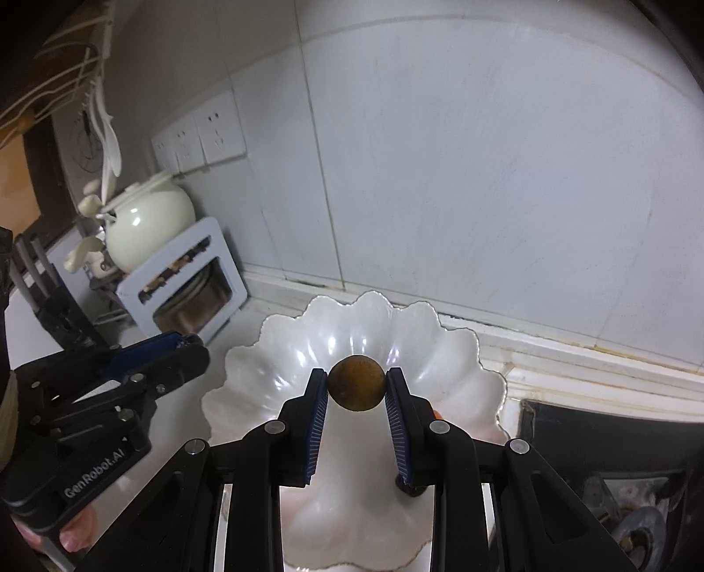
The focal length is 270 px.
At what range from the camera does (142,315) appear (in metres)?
0.266

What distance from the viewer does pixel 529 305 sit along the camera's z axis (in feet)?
0.826

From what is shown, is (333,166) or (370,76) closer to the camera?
(370,76)

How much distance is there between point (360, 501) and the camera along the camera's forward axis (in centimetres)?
20.1

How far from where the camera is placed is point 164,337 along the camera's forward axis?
0.132 metres

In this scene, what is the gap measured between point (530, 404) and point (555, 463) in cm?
8.0

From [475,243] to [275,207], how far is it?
245mm

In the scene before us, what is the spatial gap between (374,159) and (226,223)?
0.277 m

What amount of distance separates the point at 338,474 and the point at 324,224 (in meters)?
0.273

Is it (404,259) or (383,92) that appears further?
(404,259)

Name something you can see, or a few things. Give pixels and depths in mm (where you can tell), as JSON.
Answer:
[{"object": "round brown fruit", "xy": [357, 390], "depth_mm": 111}, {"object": "stove burner", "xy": [616, 506]}, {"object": "white scalloped bowl", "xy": [282, 365], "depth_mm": 300}]

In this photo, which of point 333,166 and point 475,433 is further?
point 333,166

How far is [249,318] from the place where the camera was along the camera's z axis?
0.422m

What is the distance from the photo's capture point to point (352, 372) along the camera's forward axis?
114 millimetres

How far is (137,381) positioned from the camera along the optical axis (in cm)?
8.7

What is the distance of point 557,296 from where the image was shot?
0.227m

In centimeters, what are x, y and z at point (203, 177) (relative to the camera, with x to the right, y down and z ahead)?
(-23.6, -19.4, 34.2)

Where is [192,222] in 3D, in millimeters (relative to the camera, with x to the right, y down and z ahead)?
(-247, -120, 344)
